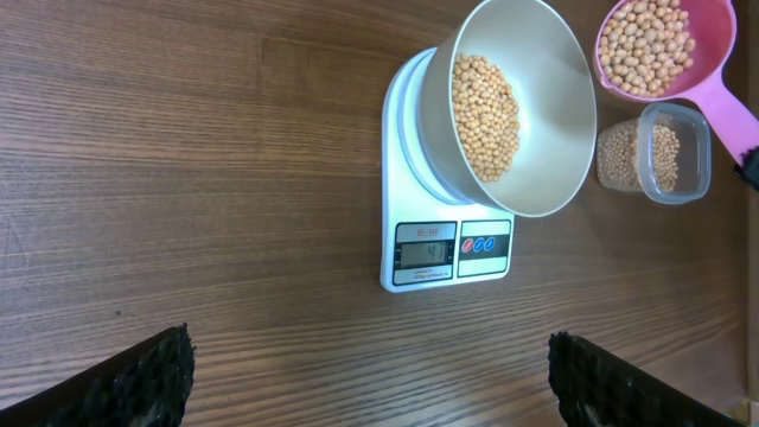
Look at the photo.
Query: Which vertical adjustment, up or down in the camera picture, aims the jaws straight at the pink scoop?
Result: up
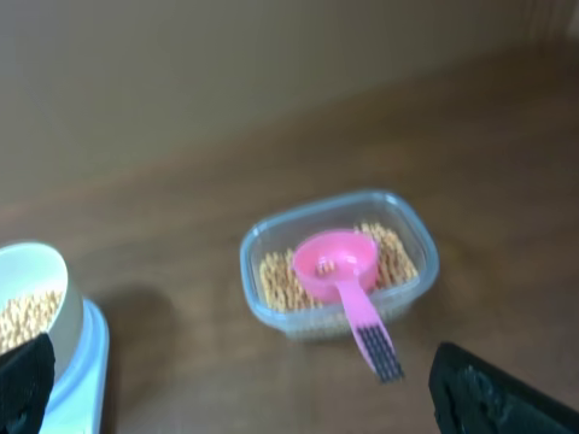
Query: Which vertical adjustment, up or down in the camera picture, aims the jaws straight at the white scale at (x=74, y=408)?
Result: down
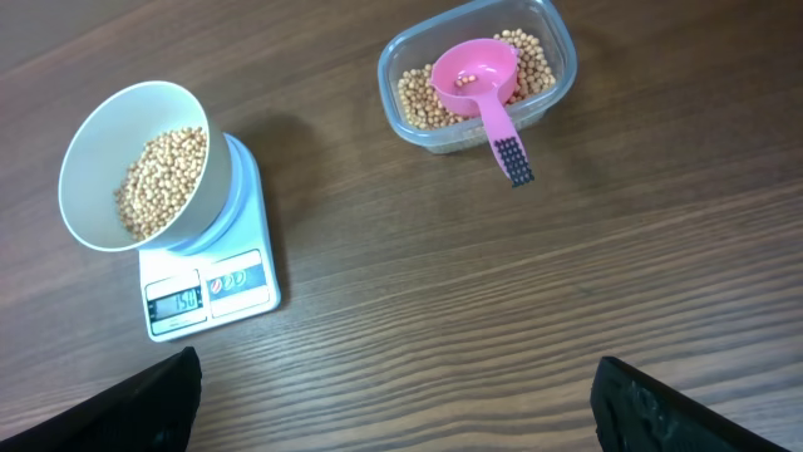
Query: Which vertical adjustment, up or down in the camera picture, aims the jaws straight at the scoop at (x=481, y=60)?
Result: up
